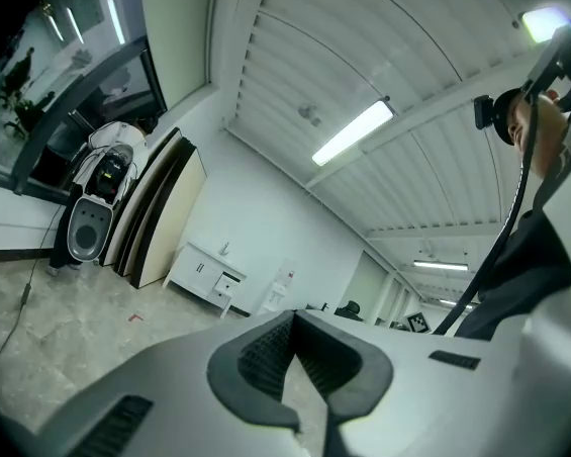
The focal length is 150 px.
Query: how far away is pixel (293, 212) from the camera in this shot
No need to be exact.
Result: 10 feet
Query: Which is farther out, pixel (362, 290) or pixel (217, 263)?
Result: Pixel (362, 290)
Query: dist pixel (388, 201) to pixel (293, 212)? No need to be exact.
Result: 6 feet
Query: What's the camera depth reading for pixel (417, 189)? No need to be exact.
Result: 6 feet
